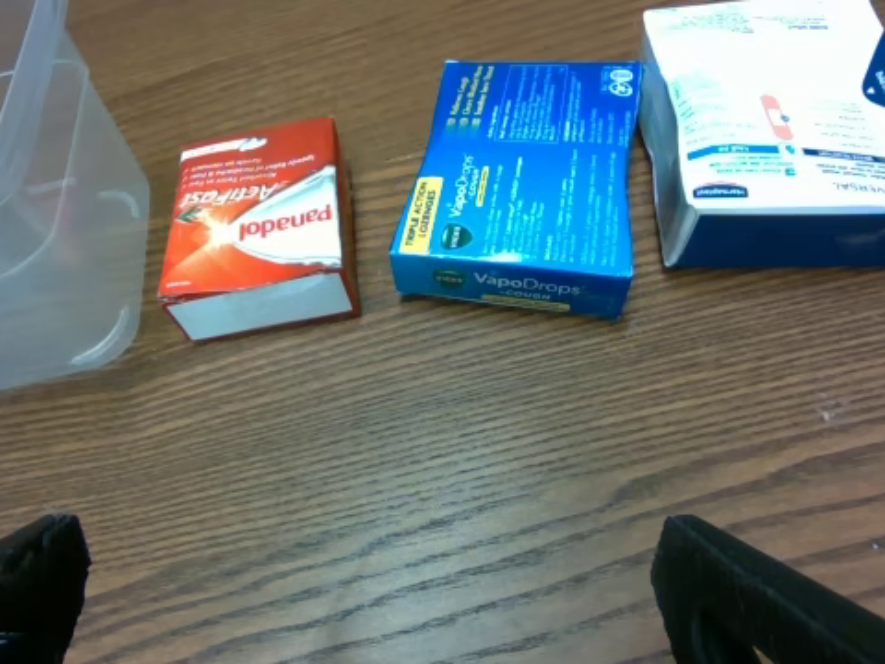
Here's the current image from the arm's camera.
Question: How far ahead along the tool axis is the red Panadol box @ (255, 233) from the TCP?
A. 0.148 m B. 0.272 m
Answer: A

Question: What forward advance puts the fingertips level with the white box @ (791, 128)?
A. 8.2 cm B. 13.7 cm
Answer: B

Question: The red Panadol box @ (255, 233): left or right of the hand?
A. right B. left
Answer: B

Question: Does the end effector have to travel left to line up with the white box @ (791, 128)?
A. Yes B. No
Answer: B

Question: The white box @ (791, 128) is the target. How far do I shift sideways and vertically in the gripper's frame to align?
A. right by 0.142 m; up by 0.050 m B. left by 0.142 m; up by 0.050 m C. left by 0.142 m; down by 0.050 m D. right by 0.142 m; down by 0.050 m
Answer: A

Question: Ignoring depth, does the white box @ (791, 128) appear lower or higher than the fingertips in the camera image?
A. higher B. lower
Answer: A

